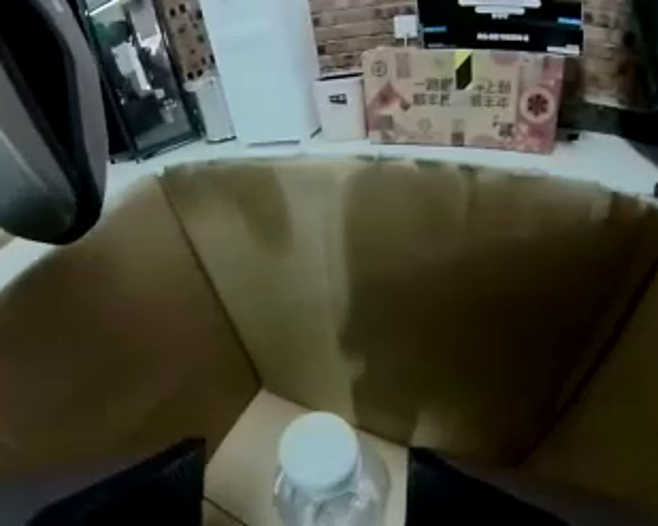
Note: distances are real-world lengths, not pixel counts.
[INFO] Distance (point 71,39, point 58,130): 56 mm.
[INFO] measured distance point 86,222 to point 60,165: 19 mm.
[INFO] viewer distance to point 86,222: 80 mm.
[INFO] which farther point 96,188 vs point 18,375: Point 18,375.
